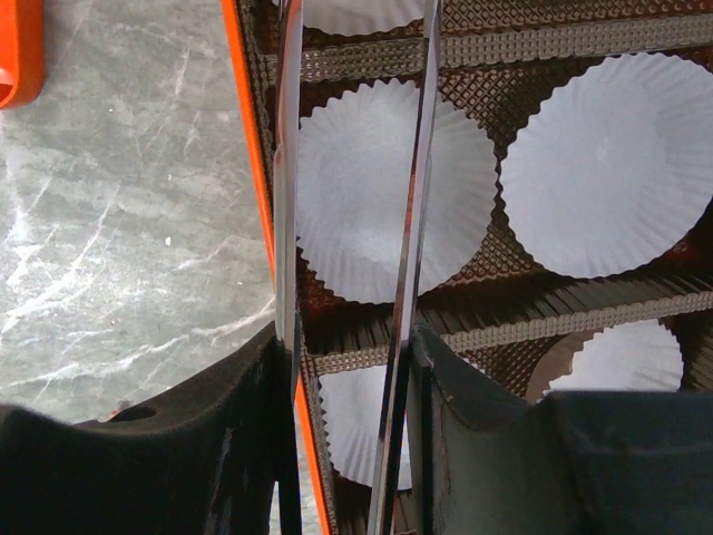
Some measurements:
Measured in 3D, the distance from the spot at pixel (657, 414) to the spot at pixel (38, 221) is 9 in.
Measured in 3D, the distance from the spot at pixel (711, 30) to the spot at pixel (199, 505) is 8 in.
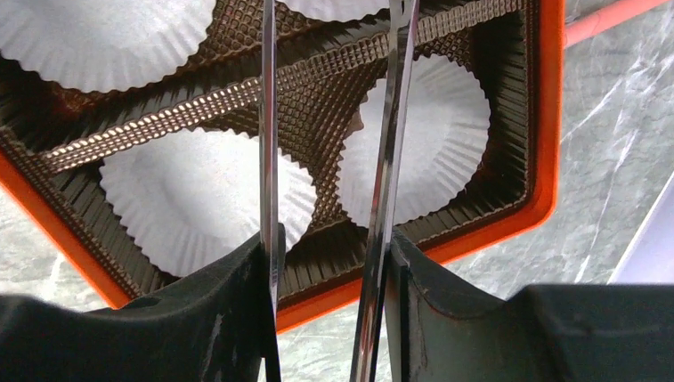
Measured in 3D, the distance from the spot at pixel (602, 171) to the spot at pixel (28, 215) is 13 in.
Measured in 3D, the distance from the spot at pixel (493, 65) to the spot at pixel (60, 161) is 7 in.
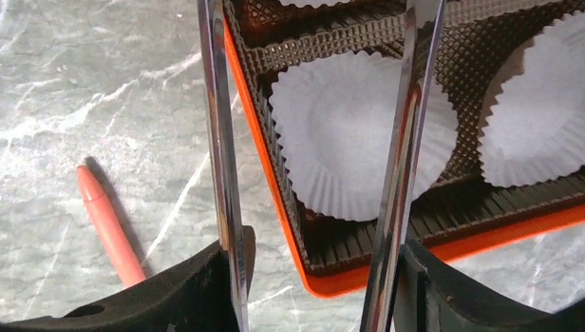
Measured in 3D, the distance from the spot at pixel (310, 21) to the spot at pixel (158, 53) is 3 in.
Measured in 3D, the distance from the spot at pixel (491, 106) to the spot at pixel (300, 205) is 4 in.
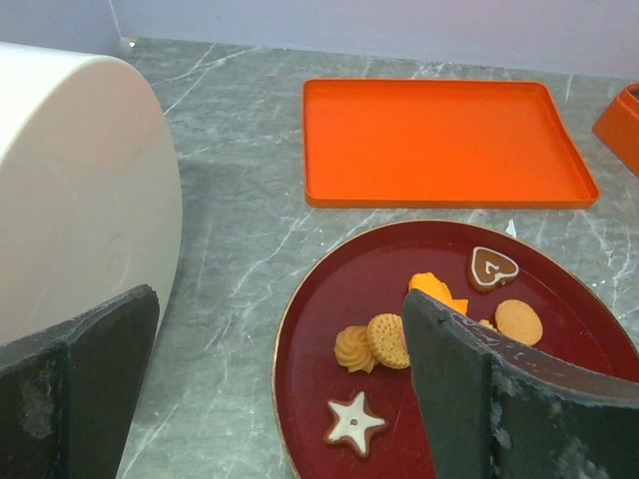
Measured in 3D, the distance from the spot at pixel (344, 291) to the spot at pixel (476, 170) is 9 in.
Measured in 3D, the distance from the spot at pixel (29, 436) to the spot at pixel (347, 416) is 11 in.
